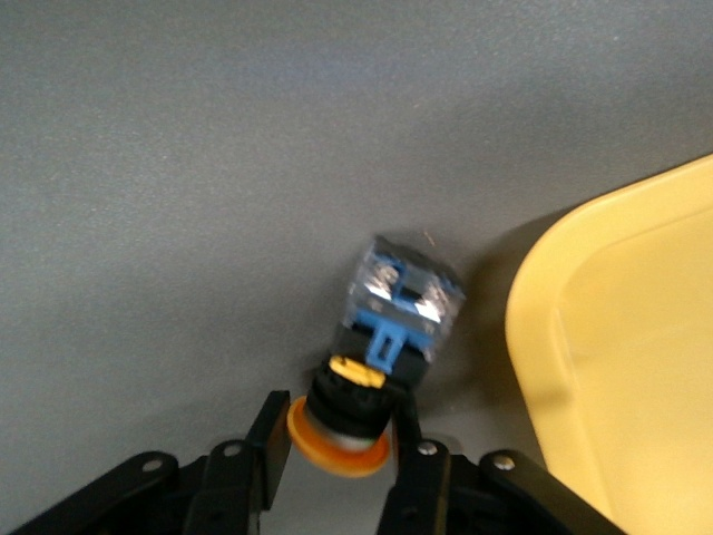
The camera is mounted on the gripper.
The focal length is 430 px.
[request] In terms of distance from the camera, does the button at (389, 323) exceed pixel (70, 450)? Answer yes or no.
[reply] no
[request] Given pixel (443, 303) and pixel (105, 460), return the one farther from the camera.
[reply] pixel (105, 460)
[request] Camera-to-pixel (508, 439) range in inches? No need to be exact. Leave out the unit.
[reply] 7
